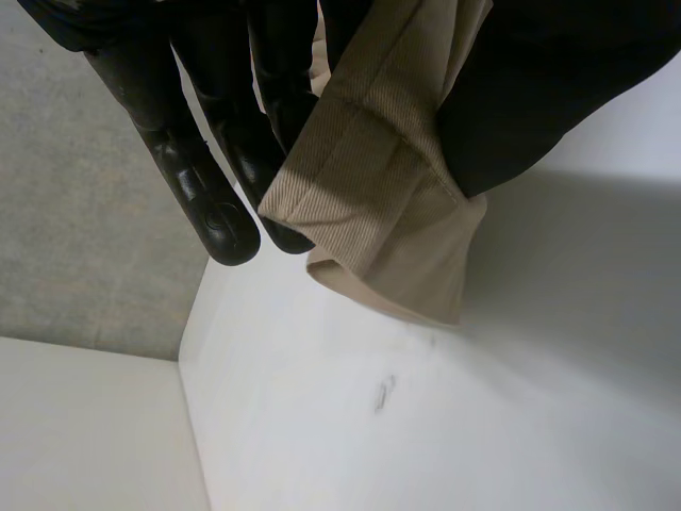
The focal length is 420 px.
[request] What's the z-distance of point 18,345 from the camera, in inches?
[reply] 25.4in.
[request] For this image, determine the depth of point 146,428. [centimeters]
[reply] 55.1cm.
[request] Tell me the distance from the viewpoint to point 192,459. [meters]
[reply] 0.515m.
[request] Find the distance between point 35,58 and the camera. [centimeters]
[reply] 58.8cm.
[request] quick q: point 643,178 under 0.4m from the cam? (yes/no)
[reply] Yes.
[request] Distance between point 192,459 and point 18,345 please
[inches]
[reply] 14.3in.
